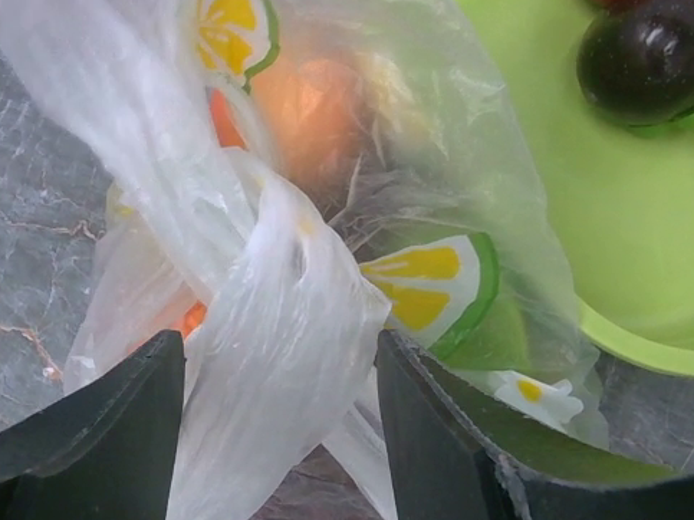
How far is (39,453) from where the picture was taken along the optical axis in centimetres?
7.2

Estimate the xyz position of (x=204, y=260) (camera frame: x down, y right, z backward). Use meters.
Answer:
(0.000, -0.036, -0.153)

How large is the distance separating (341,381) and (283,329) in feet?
0.066

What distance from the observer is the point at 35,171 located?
351 millimetres

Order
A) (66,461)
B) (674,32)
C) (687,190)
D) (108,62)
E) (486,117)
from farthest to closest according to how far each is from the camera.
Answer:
1. (687,190)
2. (674,32)
3. (486,117)
4. (108,62)
5. (66,461)

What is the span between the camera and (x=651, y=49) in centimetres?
27.5

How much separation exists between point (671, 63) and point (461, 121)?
13.1 centimetres

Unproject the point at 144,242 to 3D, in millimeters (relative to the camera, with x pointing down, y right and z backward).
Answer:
(-6, -65, -193)

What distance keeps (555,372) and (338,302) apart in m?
0.113

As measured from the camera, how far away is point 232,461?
15.1 cm

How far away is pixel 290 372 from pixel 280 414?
0.011 meters

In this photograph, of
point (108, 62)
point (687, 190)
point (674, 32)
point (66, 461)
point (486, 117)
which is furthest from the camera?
point (687, 190)

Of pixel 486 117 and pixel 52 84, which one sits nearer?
pixel 52 84

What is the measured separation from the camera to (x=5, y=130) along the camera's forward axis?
0.361 metres

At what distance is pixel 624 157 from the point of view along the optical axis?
32.0cm

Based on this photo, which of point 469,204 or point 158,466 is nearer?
point 158,466

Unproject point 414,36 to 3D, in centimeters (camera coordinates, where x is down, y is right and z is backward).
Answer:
(-6.9, 2.0, -19.6)

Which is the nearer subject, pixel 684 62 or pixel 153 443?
pixel 153 443

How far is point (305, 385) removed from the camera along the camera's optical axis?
14.9 centimetres

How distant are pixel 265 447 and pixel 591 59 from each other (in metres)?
0.238

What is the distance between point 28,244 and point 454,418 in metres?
0.317

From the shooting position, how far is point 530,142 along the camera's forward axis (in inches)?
12.84

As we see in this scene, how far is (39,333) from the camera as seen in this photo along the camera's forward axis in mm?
321
